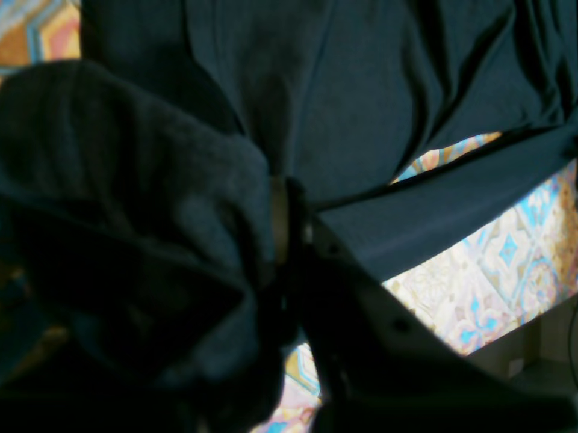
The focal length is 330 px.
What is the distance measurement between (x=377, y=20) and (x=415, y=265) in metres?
0.177

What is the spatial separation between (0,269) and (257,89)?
0.142m

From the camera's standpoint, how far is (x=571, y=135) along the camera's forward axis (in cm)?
38.3

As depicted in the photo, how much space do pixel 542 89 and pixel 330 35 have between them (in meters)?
0.266

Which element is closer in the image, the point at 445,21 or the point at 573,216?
the point at 445,21

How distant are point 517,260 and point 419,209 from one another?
0.672 ft

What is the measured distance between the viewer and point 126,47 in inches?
5.79

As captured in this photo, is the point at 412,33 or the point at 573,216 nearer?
the point at 412,33

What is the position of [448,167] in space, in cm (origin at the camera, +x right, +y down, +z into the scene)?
(13.0, -4.0, 28.1)

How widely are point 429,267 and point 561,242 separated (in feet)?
0.819

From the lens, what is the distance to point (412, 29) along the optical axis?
24.4cm

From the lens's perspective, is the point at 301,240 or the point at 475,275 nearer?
the point at 301,240

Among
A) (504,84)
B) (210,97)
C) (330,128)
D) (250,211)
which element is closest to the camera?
(250,211)

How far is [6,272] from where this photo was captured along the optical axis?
0.418ft

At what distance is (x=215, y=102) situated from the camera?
154 mm

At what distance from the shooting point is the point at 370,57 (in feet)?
0.747

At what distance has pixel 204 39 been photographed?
16.2 centimetres

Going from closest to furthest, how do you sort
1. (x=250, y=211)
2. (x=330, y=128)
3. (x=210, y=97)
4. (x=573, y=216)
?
(x=250, y=211)
(x=210, y=97)
(x=330, y=128)
(x=573, y=216)

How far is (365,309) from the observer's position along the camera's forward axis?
0.238 ft

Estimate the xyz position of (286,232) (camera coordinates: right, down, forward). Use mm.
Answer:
(-1, 5, 98)

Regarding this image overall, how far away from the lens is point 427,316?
0.283 m

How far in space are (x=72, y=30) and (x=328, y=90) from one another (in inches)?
5.50

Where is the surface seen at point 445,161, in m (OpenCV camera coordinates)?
(0.129, -0.046, 0.284)
